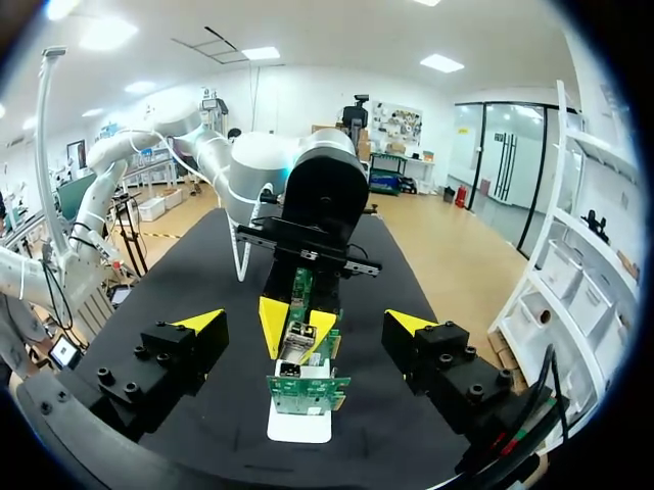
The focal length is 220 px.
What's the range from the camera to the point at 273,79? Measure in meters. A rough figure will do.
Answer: ~3.52 m.
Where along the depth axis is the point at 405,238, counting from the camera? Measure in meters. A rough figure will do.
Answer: ~2.32 m.
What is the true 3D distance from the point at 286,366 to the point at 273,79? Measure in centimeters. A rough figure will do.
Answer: ~485 cm.
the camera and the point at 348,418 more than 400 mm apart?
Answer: Nope.
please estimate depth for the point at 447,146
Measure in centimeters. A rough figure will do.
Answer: ~399 cm.
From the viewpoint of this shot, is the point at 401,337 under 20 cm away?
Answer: Yep.
